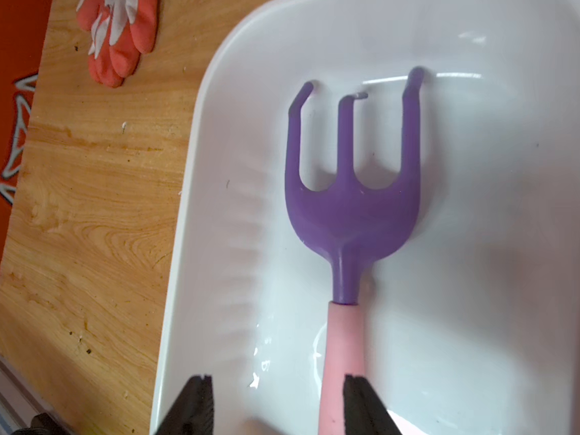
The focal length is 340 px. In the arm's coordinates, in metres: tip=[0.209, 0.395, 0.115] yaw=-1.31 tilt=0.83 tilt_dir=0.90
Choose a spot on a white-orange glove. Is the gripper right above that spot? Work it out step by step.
White-orange glove: at (117, 6)
Spot straight below the gripper: (389, 340)
Gap right in the image ≈ -0.230 m
Gap up in the image ≈ 0.253 m
Image right, in the arm's axes = (cos(yaw), sin(yaw)) = (cos(-1.31), sin(-1.31)) = (0.258, -0.966)
Image up, in the arm's axes = (-sin(yaw), cos(yaw)) = (0.966, 0.258)
Move = gap right × image right + gap up × image up = -0.230 × (0.258, -0.966) + 0.253 × (0.966, 0.258) = (0.185, 0.287) m
Goal = tip + move = (0.209, 0.395) + (0.185, 0.287) = (0.394, 0.682) m
Distance to move = √(0.185² + 0.287²) = 0.341 m
Lined up (within 0.02 m)? 0.341 ≥ 0.02, so no
